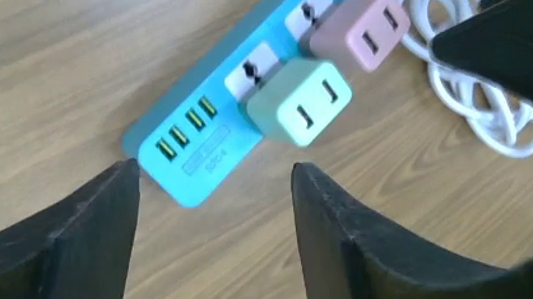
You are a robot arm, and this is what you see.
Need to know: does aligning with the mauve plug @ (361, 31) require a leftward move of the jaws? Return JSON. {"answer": false}
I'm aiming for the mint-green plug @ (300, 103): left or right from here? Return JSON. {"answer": "right"}
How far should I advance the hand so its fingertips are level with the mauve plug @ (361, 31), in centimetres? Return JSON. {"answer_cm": 10.4}
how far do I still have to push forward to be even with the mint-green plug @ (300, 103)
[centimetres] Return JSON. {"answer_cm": 7.0}
